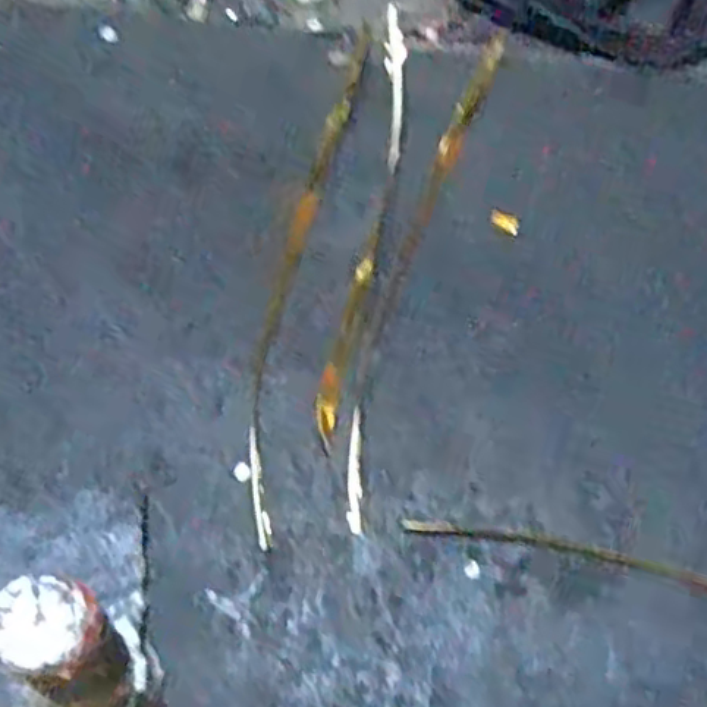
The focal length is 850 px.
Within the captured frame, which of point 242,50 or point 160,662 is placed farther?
point 242,50

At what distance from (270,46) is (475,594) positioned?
1.757 feet

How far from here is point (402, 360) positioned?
655 mm

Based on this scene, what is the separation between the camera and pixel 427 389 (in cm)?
64.7

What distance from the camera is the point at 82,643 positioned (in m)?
0.417

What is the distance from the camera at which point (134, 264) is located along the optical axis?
2.219ft

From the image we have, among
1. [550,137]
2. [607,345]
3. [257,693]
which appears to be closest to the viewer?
[257,693]

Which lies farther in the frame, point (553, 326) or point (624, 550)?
point (553, 326)

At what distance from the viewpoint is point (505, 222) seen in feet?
2.330

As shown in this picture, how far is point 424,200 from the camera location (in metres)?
0.711

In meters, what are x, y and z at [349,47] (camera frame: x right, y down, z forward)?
(-0.003, -0.285, 0.807)

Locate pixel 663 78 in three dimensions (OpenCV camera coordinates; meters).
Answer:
(0.281, -0.249, 0.776)

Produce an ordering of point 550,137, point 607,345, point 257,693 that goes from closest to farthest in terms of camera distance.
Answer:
point 257,693 < point 607,345 < point 550,137

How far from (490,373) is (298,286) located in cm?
16.8

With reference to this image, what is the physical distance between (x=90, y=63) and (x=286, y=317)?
0.958 feet

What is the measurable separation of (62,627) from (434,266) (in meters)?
0.400

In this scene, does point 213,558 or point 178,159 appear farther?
point 178,159

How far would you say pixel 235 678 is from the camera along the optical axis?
55.6cm

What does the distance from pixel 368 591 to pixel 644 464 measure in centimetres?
22.3

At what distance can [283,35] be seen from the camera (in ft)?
2.704

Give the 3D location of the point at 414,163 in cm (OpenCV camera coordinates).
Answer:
(5.2, -16.0, 72.6)

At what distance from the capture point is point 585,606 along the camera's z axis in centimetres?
58.5

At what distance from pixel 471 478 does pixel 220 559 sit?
7.39 inches
